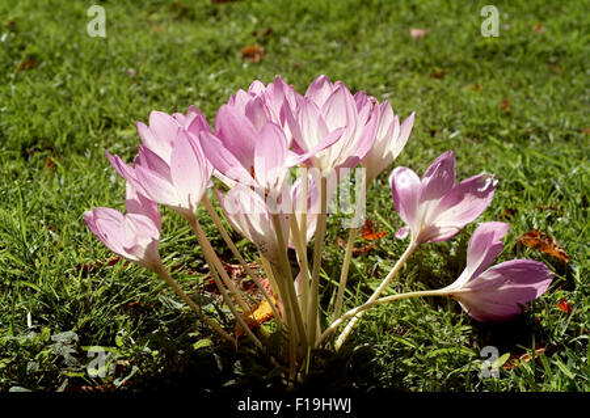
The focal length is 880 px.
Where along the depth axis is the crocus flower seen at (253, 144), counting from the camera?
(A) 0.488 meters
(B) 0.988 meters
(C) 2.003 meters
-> A
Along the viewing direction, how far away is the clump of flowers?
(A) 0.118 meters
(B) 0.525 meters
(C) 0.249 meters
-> B
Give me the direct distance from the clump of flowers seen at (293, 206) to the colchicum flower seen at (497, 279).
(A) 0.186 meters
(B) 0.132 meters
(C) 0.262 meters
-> B
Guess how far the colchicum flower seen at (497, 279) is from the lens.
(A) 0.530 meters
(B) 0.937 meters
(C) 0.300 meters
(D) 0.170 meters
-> A
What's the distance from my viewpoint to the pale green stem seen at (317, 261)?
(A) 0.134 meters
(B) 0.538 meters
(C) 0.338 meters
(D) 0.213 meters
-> B
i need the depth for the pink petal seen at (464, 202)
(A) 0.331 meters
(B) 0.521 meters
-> B
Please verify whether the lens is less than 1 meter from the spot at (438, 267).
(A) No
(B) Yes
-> B
